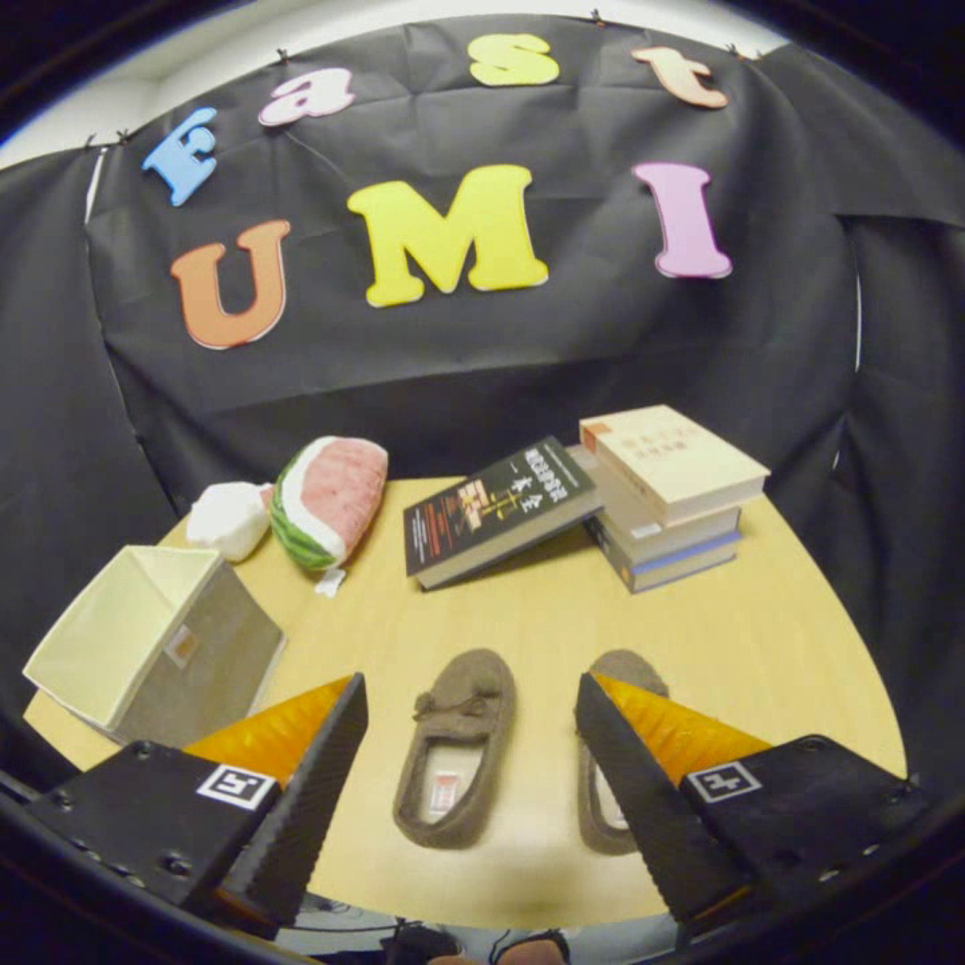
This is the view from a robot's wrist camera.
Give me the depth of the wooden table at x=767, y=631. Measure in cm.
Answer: 37.2 cm
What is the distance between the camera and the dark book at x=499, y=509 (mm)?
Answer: 549 mm
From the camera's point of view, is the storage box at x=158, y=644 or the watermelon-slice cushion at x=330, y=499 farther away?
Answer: the watermelon-slice cushion
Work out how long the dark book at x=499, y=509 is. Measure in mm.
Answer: 265 mm
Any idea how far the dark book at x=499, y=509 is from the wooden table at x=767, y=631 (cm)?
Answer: 37.2 cm
